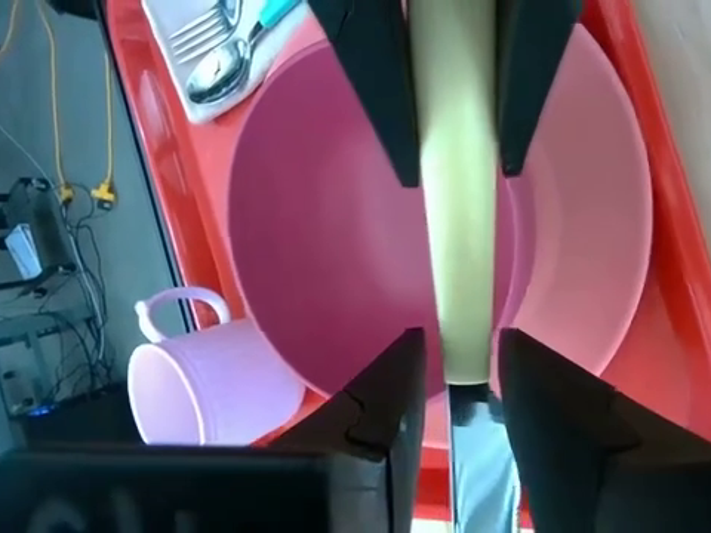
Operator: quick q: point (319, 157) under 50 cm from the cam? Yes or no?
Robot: yes
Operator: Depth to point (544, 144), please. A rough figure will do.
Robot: 21 cm
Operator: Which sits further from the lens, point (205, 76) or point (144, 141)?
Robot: point (144, 141)
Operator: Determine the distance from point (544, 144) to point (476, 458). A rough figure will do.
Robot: 15 cm
